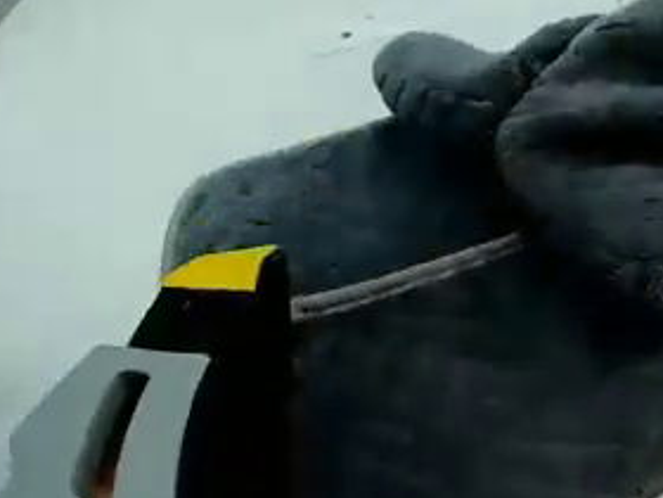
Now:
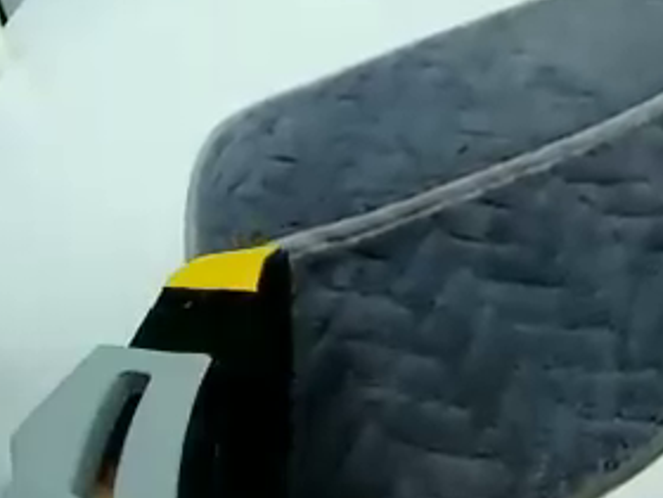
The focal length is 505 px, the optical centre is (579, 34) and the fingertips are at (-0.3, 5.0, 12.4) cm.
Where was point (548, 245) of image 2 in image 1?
[517, 327]
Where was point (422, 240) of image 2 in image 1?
[395, 316]
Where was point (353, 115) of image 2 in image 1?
[329, 185]
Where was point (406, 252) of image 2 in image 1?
[378, 327]
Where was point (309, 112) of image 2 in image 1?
[285, 178]
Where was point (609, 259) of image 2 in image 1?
[576, 341]
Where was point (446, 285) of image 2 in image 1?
[417, 360]
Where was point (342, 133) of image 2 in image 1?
[318, 203]
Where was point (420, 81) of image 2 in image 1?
[396, 157]
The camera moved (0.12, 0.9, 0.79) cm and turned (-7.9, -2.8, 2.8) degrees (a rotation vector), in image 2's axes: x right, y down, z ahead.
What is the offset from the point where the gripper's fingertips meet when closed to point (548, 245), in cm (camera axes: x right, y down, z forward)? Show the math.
In image 1: (517, 327)
Lens distortion: too large to triangulate
Estimated depth ~ 15.3 cm
Right of the camera ~ -1.0 cm
Down from the camera ~ 6.8 cm
Offset = (right, down, depth) - fingertips = (-1.0, 6.8, 15.3) - (-0.3, 5.0, 12.4) = (-0.7, 1.8, 2.9) cm
Would closing now pinch that exact spot? no
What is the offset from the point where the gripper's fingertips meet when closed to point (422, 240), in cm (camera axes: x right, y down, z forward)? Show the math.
In image 1: (395, 316)
Lens distortion: too large to triangulate
Estimated depth ~ 15.3 cm
Right of the camera ~ -5.3 cm
Down from the camera ~ 6.9 cm
Offset = (right, down, depth) - fingertips = (-5.3, 6.9, 15.3) - (-0.3, 5.0, 12.4) = (-5.0, 1.9, 2.9) cm
Would closing now pinch that exact spot? no
